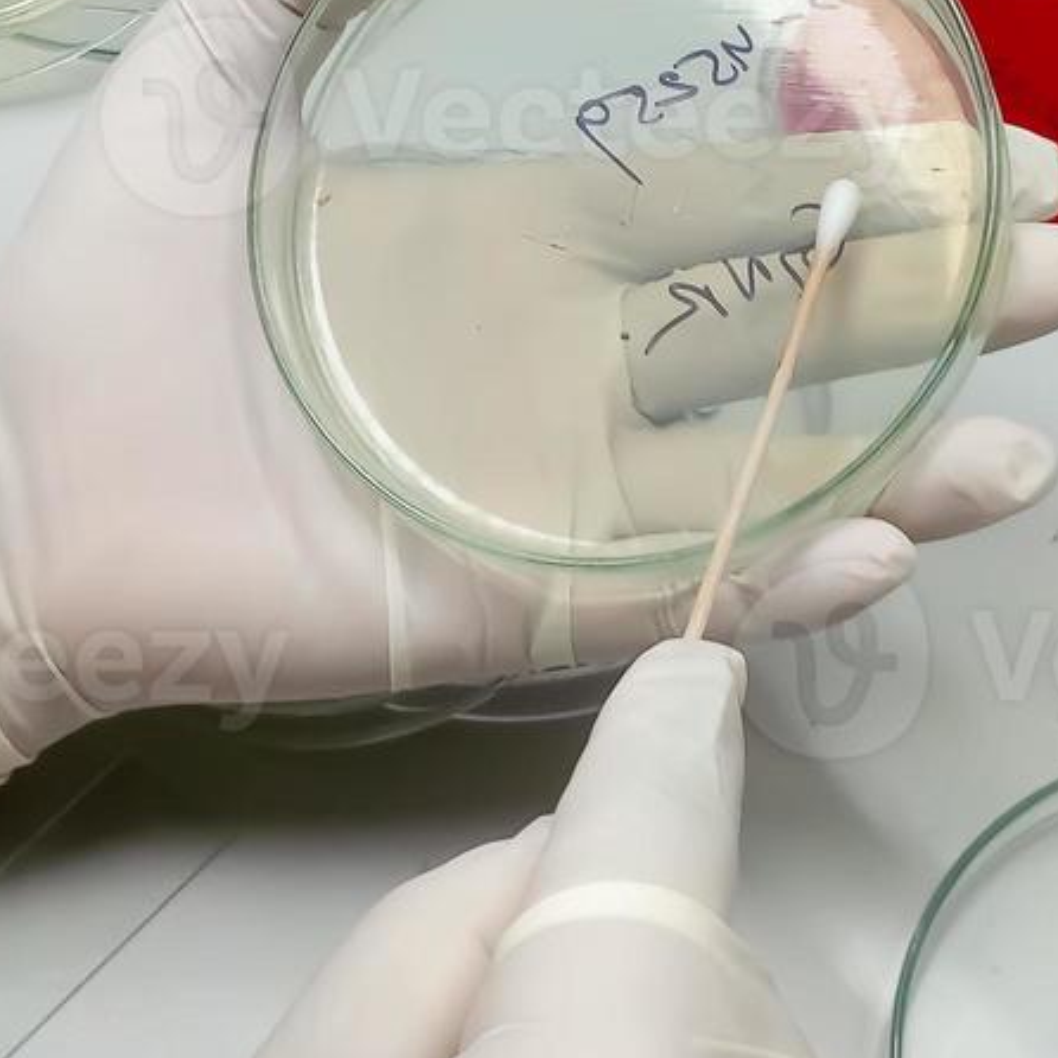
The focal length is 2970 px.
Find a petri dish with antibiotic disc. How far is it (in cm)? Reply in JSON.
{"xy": [625, 212], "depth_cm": 50.0}
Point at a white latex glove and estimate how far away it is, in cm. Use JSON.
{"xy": [212, 466], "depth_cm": 49.6}
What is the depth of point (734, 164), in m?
0.497
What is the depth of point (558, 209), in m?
0.502
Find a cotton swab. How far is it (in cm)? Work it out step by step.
Pixel: (788, 361)
Opposite edges: (689, 639), (850, 183)
Size in pixels = sqrt((850 - 689)^2 + (639 - 183)^2) = 484 px
Real size: about 7.6 cm
Depth = focal length * real size / size in pixels = 2970 * 7.6 / 484 = 46.6 cm
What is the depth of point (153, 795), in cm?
50.0
